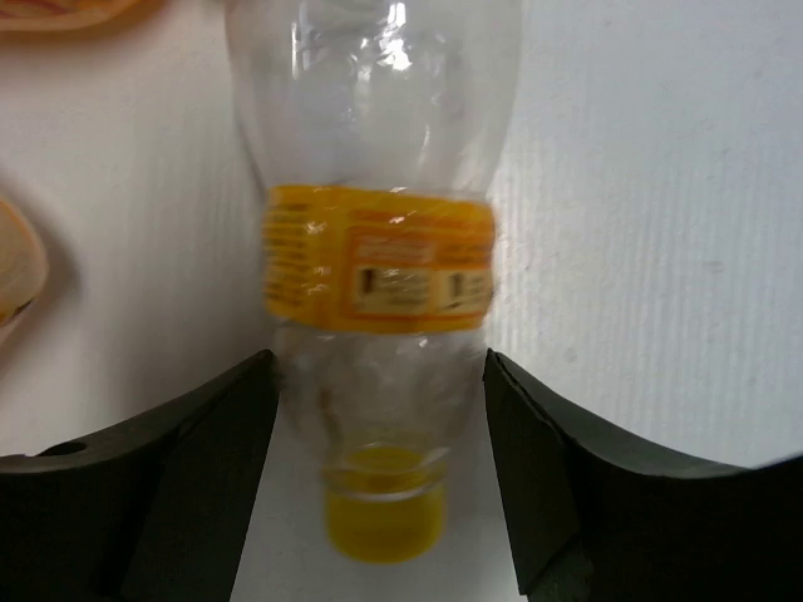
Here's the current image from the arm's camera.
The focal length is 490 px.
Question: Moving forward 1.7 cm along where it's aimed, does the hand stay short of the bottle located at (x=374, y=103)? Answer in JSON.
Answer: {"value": true}

